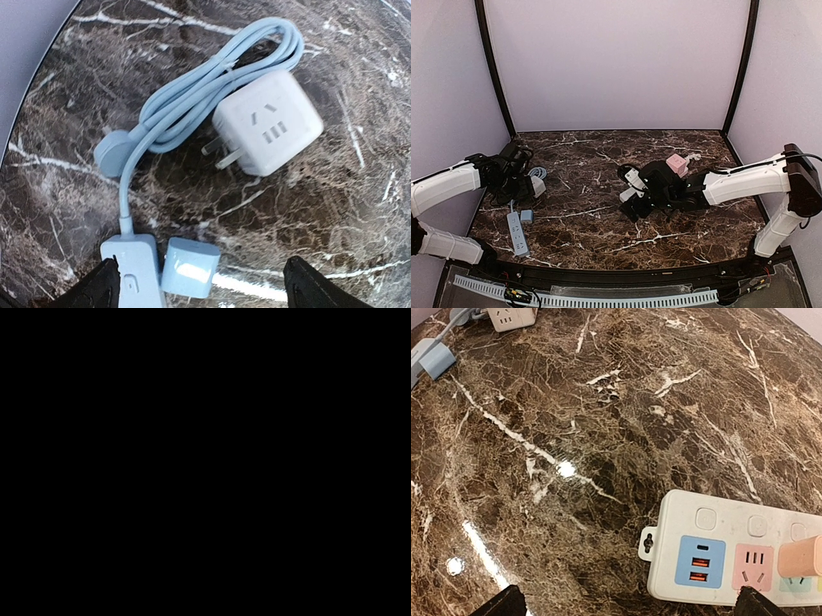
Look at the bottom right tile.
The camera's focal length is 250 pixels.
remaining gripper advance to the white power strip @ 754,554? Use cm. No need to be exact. About 6 cm.
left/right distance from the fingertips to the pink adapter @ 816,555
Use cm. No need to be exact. Right 11 cm.
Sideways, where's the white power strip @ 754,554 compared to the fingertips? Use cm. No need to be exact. Right 9 cm.
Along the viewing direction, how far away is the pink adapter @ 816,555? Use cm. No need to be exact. About 12 cm.
